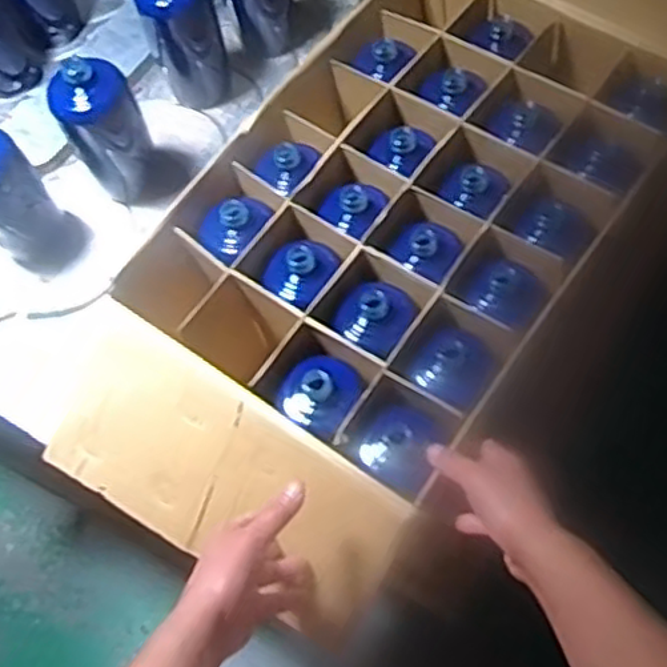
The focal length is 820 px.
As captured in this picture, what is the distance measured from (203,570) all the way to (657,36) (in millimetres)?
684

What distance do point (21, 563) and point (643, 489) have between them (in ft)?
4.863

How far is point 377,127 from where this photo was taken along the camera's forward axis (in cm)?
87.9

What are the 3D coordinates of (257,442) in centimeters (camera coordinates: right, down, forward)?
(-6.7, 9.6, 73.7)

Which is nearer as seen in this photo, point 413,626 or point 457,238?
point 457,238

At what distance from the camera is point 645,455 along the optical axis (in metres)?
2.103

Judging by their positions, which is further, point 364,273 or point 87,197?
point 87,197

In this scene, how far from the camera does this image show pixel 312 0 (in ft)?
3.518

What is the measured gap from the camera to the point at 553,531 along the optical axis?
54.8 cm

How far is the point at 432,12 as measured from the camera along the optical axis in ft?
3.143

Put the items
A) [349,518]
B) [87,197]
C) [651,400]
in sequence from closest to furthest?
[349,518], [87,197], [651,400]

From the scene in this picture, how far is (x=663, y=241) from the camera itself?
2.050 m

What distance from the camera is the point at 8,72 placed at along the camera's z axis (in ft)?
3.404

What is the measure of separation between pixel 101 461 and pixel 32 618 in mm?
789

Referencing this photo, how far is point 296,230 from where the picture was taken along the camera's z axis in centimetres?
83.0

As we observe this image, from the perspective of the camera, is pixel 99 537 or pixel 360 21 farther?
pixel 99 537

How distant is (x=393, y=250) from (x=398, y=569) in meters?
0.675

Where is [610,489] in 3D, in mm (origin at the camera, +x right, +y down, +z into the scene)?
(727, 408, 2142)

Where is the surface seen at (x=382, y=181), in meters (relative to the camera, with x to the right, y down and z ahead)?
(0.053, -0.162, 0.865)

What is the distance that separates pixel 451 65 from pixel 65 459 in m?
0.566

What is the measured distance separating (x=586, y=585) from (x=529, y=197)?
16.00 inches

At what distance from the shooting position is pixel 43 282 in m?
0.917

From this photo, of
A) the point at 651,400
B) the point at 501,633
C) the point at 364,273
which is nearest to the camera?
the point at 364,273
